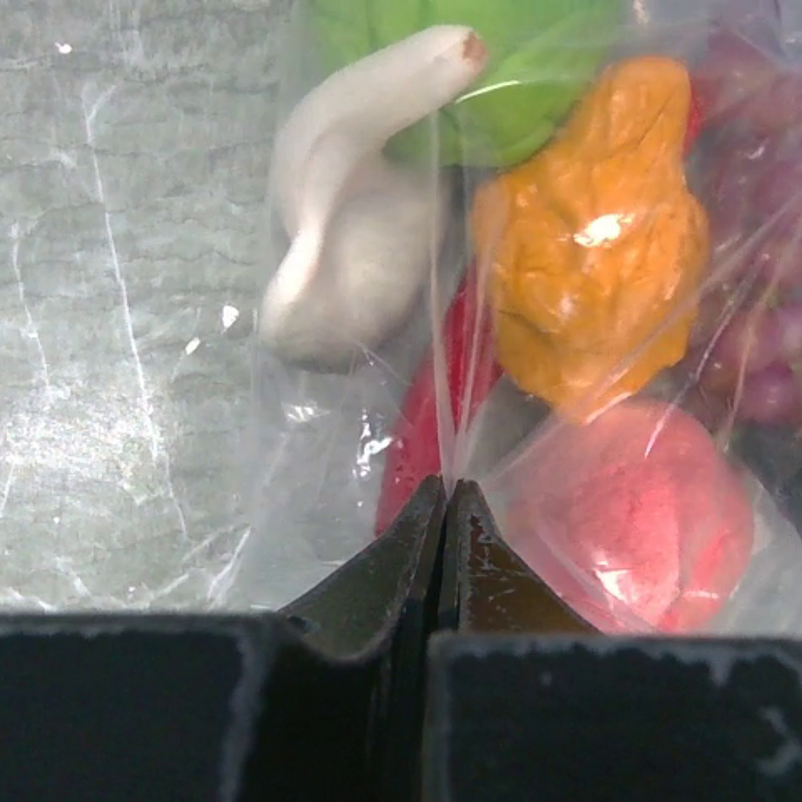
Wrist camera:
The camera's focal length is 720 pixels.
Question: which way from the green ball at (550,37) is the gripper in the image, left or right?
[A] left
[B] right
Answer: [A] left

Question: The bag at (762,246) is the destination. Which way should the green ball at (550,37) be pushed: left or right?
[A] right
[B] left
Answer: [A] right

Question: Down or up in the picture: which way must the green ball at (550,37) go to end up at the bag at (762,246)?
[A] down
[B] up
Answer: [A] down

